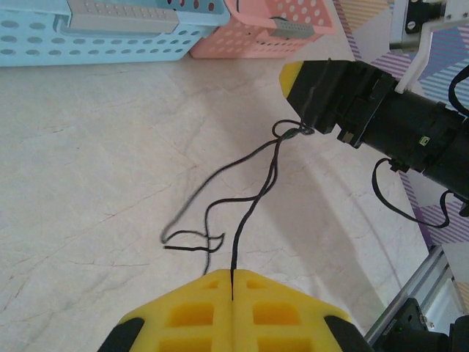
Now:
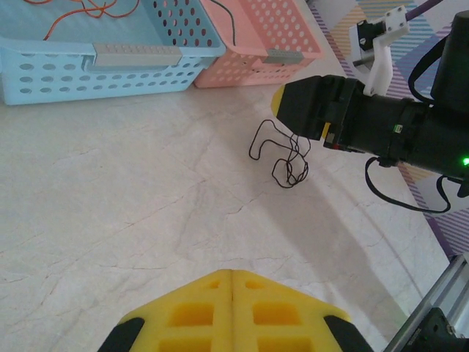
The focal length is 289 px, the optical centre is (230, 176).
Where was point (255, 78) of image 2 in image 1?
[258, 50]
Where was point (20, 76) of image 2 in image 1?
out of view
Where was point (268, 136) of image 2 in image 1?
[266, 116]
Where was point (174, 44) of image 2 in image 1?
[169, 4]
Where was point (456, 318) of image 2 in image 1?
[428, 307]
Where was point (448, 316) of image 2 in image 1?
[422, 306]
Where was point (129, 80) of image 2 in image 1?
[113, 46]
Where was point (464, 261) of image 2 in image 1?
[442, 251]
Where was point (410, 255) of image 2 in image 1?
[394, 247]
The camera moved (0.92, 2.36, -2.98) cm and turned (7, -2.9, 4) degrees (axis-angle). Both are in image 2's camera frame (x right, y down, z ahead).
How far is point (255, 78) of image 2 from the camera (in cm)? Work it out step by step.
In image 1: (258, 50)
Lens distortion: small
Without the rotation = (258, 50) rotated by (-7, 2.9, -4) degrees = (264, 87)
Parallax in x = 264 - 255 = 9 px, too small to triangulate
Depth: about 42.0 cm
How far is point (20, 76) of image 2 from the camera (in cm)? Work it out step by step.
In image 1: out of view, so can't triangulate
Depth: about 21.6 cm
